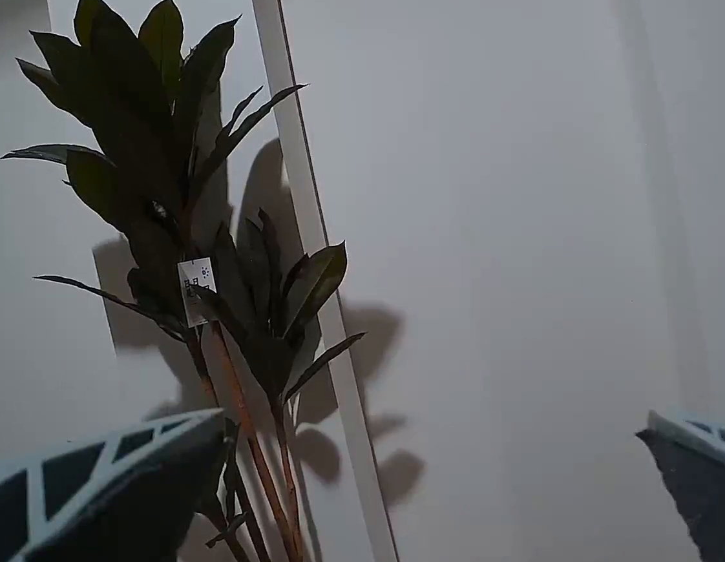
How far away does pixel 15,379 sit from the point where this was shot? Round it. About 1.8 m
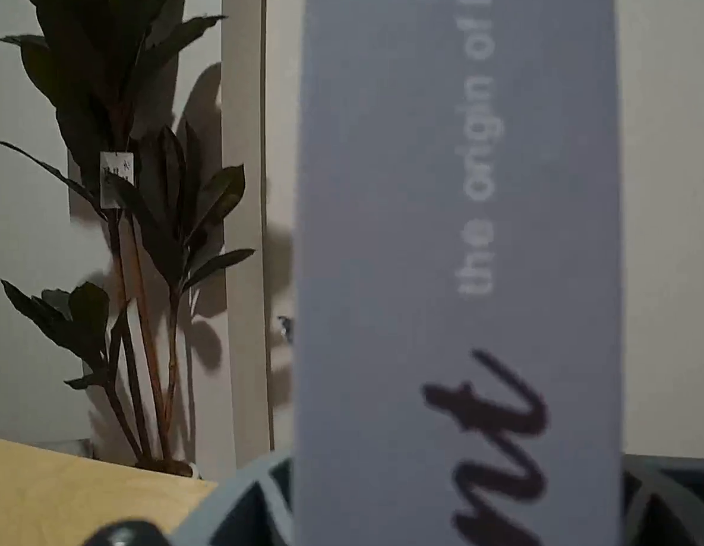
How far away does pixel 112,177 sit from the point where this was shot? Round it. About 1.3 m
